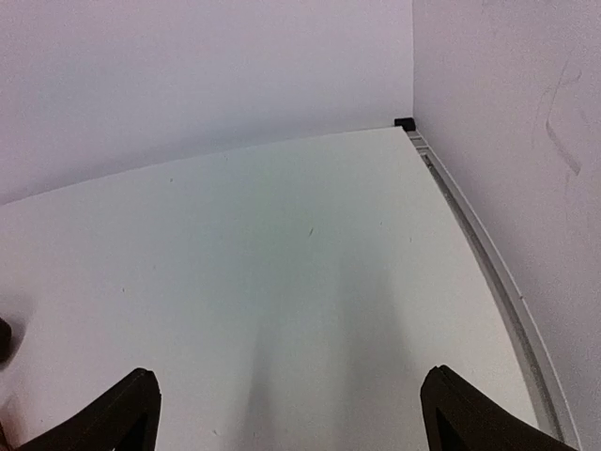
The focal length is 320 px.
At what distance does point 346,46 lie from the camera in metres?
0.39

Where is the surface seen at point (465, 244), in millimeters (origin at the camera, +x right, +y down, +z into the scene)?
(149, 16, 253)

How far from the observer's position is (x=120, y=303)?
262mm

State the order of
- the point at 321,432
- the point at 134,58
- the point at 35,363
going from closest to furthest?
the point at 321,432
the point at 35,363
the point at 134,58

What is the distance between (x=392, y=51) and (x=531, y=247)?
325 millimetres

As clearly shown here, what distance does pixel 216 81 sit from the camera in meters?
0.42

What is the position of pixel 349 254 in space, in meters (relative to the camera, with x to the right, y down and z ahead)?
(0.047, 0.023, 0.268)

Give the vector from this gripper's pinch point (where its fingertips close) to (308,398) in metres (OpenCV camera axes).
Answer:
(0.010, 0.055, 0.088)

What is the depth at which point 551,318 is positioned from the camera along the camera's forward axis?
0.576 ft

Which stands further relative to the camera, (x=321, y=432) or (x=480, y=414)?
(x=321, y=432)

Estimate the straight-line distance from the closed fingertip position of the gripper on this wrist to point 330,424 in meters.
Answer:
0.10

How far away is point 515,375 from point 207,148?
0.48m

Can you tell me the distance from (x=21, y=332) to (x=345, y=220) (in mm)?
363

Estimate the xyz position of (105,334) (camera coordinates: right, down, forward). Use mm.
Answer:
(-163, 93, 237)

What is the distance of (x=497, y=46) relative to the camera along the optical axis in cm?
20.7

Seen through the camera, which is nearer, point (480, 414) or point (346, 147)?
point (480, 414)

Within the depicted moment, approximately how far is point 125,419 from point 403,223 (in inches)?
10.46

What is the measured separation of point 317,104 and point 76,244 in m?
0.38

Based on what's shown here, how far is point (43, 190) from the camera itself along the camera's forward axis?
520mm

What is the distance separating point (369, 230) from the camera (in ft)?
0.93

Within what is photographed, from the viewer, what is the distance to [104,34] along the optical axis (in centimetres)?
35.3

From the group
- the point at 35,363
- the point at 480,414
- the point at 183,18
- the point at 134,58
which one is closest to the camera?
the point at 480,414

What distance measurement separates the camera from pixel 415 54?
39.0cm

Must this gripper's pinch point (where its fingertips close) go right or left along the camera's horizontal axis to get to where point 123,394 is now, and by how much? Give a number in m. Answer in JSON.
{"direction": "left", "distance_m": 0.049}

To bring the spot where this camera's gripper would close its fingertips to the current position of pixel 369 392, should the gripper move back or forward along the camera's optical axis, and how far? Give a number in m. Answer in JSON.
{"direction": "forward", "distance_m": 0.084}

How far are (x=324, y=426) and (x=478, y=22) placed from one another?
13.61 inches

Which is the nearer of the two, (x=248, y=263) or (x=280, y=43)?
(x=248, y=263)
